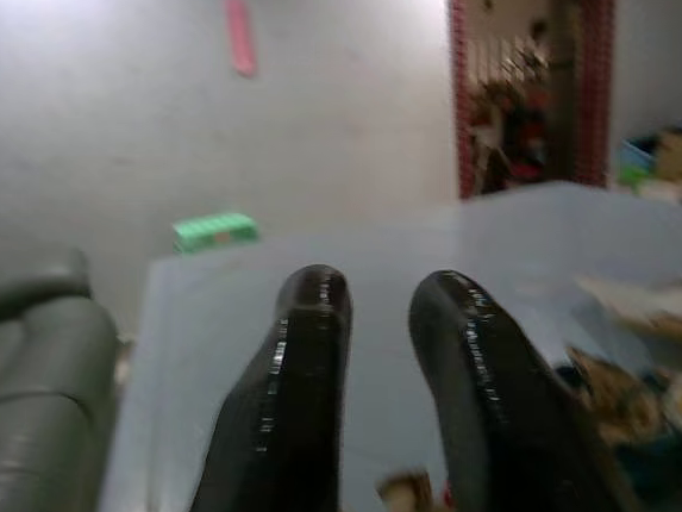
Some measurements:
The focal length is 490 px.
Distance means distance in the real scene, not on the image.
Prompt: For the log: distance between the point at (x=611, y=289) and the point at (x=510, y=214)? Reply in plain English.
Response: Taking depth into account, the point at (x=611, y=289) and the point at (x=510, y=214) are 438 millimetres apart.

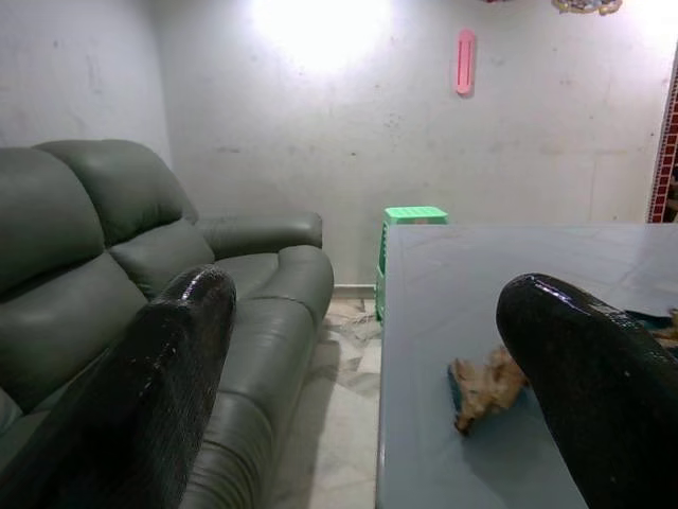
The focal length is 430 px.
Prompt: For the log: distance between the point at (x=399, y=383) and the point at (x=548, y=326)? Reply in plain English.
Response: Taking depth into account, the point at (x=399, y=383) and the point at (x=548, y=326) are 320 millimetres apart.

